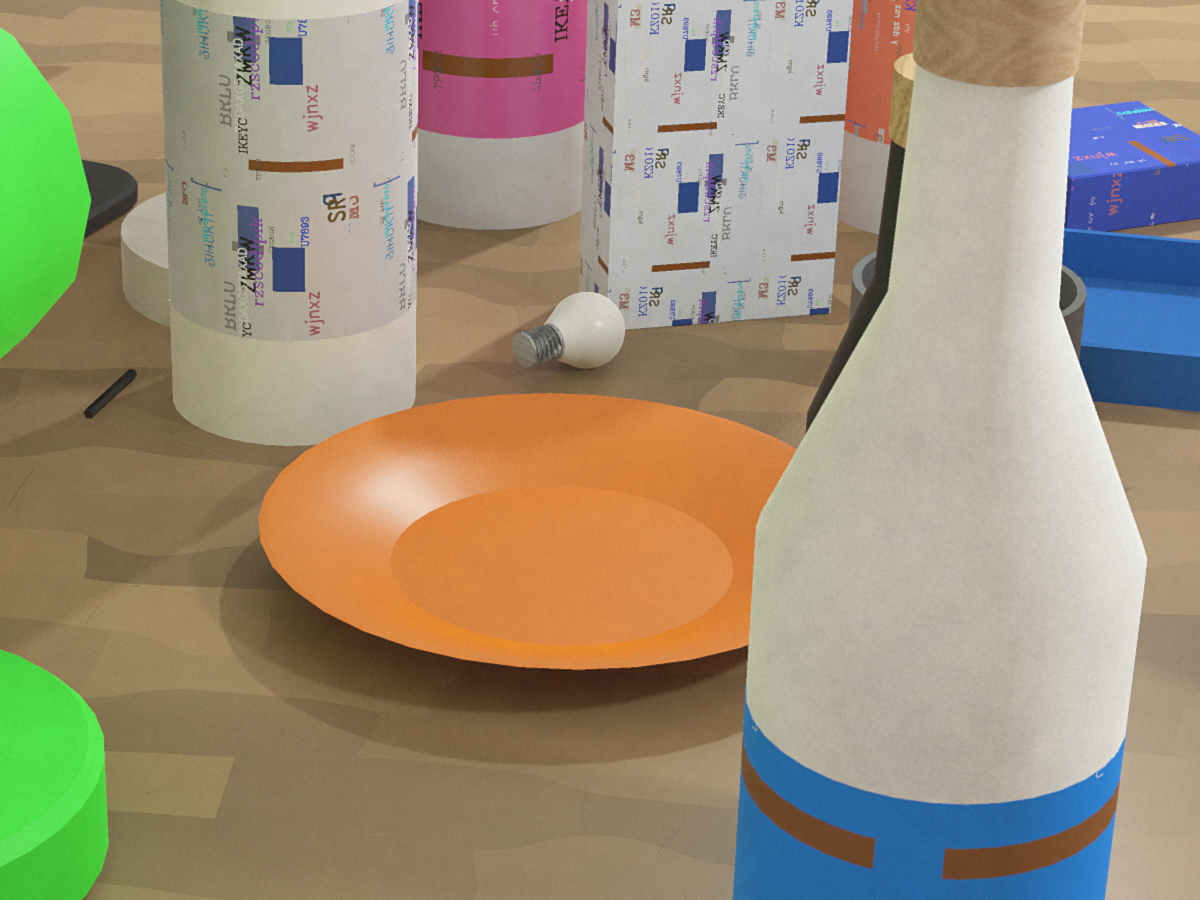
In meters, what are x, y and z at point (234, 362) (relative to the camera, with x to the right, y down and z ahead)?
(-0.127, -0.030, 1.028)

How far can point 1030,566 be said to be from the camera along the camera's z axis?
544 millimetres

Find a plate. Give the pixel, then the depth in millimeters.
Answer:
[531,529], 977 millimeters

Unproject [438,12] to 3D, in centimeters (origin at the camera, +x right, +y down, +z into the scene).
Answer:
(-6.5, -17.7, 119.7)

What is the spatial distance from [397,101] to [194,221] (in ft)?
0.27

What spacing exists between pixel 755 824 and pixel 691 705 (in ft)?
0.97

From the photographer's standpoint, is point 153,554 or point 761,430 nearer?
point 153,554

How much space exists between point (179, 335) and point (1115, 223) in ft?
1.40

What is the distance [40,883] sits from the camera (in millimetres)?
755

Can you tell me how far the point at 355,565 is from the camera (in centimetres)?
93.9

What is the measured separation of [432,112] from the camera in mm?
1217

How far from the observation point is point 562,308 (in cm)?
109.5

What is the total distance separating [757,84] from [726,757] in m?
0.34

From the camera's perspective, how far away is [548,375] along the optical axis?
3.609 ft

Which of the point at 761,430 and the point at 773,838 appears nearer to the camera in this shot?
the point at 773,838

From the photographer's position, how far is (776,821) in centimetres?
58.1

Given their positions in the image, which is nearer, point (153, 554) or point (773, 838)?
point (773, 838)

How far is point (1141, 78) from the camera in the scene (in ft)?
4.74
